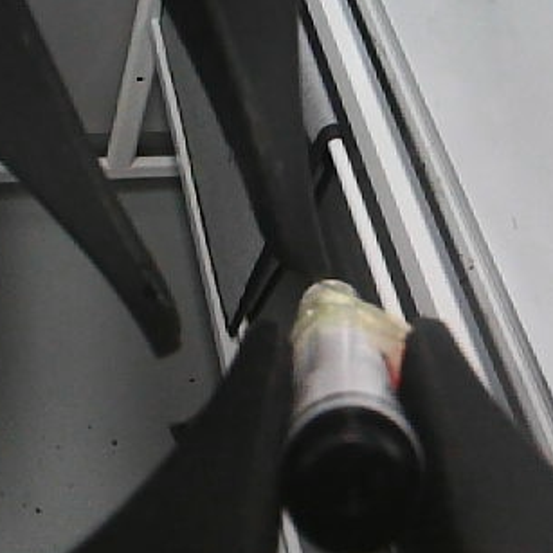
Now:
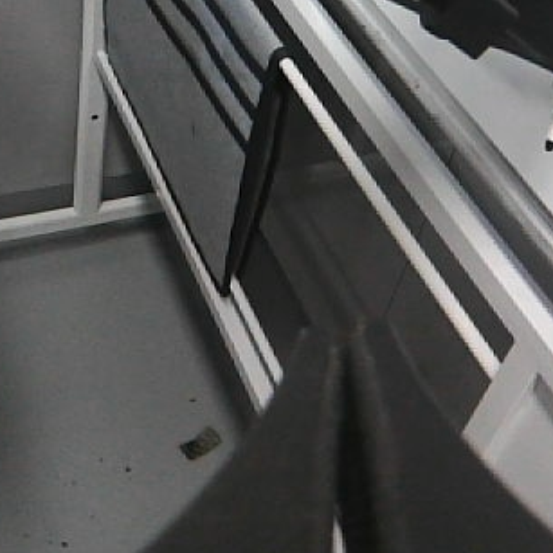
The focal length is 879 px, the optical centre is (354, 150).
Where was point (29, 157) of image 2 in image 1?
hidden
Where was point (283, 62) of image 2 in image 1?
[333, 142]
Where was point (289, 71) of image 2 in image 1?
[336, 154]
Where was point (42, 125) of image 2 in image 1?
[85, 76]
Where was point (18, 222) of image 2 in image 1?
hidden
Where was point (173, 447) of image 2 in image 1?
[164, 426]
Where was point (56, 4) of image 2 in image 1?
out of view
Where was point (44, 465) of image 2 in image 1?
[32, 423]
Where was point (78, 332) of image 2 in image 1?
[89, 287]
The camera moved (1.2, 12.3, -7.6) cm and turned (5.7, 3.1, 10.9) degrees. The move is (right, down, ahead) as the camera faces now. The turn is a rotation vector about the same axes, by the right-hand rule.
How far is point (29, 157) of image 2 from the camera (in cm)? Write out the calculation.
In image 1: hidden, so can't triangulate
Estimated depth: about 122.9 cm
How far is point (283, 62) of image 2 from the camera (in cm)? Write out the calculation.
In image 1: (333, 142)
Lens distortion: small
Without the rotation = (333, 142) rotated by (-5.7, -3.1, -10.9) degrees = (293, 238)
Parallax in y = 238 - 62 = 176 px
Pixels from centre = 238 - 150 = 88 px
Depth = (focal length * move down - pixels from centre * move ahead) / parallax = (879 * 12.3 - 88 * (-7.6)) / 176 = (10811.7 - (-668.8)) / 176 = 11480.5 / 176 = 65.2 cm
